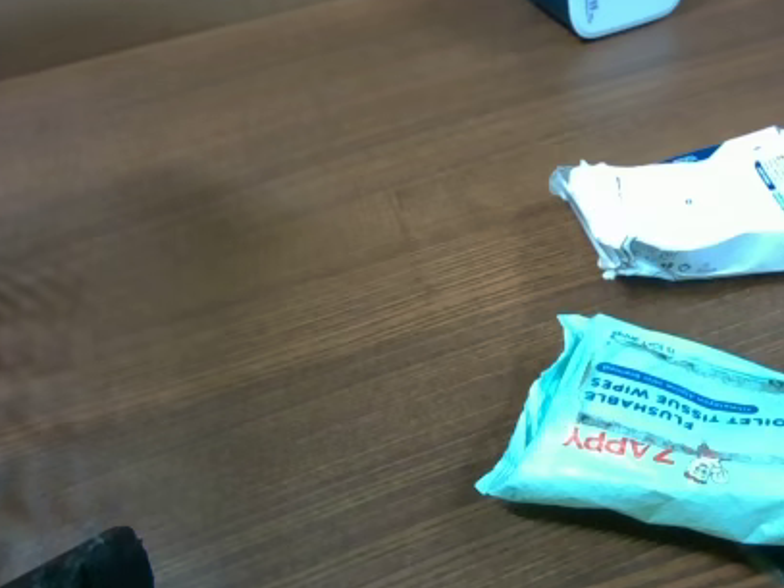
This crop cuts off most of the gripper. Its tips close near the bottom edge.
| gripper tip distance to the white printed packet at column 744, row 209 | 224 mm. |
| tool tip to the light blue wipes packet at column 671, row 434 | 104 mm. |
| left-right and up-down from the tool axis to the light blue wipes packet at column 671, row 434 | Right by 58 mm / down by 32 mm. |
